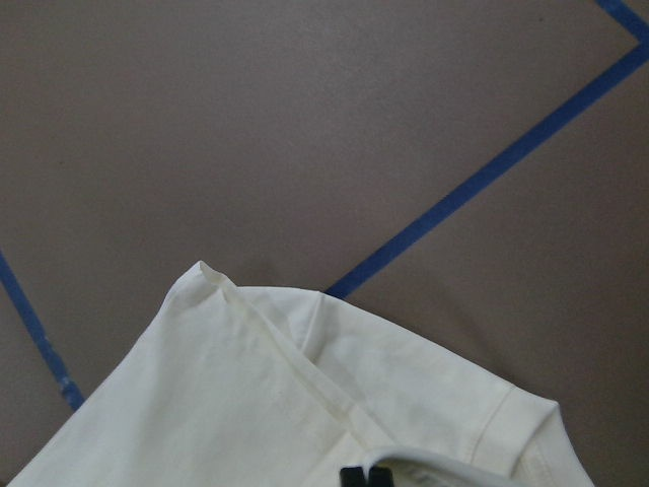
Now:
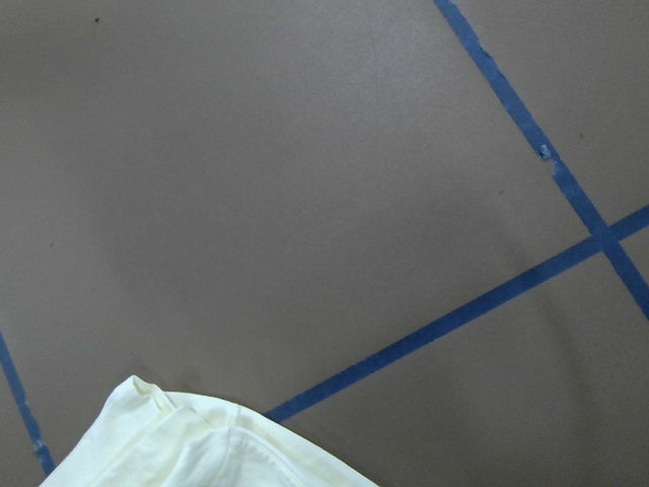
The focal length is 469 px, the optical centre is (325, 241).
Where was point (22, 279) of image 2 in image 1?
[32, 205]
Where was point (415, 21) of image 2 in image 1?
out of view
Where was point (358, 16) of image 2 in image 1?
out of view
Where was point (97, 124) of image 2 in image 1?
[105, 35]
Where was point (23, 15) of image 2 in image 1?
out of view
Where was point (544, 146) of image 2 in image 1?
out of view
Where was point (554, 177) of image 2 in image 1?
out of view
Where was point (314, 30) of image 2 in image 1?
out of view
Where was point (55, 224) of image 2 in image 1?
[65, 142]
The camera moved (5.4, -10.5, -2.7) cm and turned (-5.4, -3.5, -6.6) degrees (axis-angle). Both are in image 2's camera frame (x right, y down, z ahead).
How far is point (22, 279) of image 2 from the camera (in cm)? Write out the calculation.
In image 1: (32, 205)
Lens distortion: small
Corrected for the turn = (32, 205) rotated by (5.4, 3.5, 6.6) degrees = (75, 131)
Parallax in y = 131 - 279 = -148 px
Pixels from centre = 131 - 241 = -110 px
Depth = (focal length * move down - pixels from centre * move ahead) / parallax = (469 * (-10.5) - (-110) * (-2.7)) / (-148) = (-4924.5 - 297) / (-148) = -5221.5 / (-148) = 35.3 cm
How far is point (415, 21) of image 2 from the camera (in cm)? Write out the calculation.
In image 1: out of view, so can't triangulate
Depth by eye: about 29.9 cm
